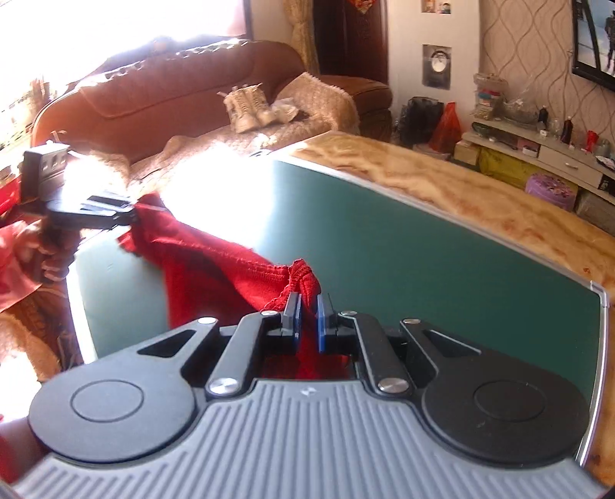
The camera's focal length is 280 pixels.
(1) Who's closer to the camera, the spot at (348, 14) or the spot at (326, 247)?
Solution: the spot at (326, 247)
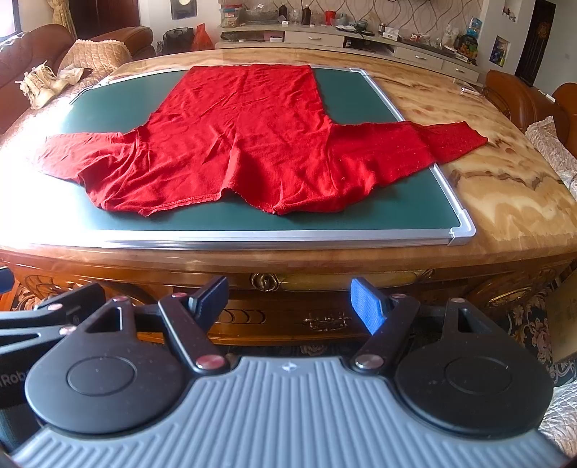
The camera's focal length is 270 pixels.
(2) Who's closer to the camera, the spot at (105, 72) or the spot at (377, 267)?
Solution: the spot at (377, 267)
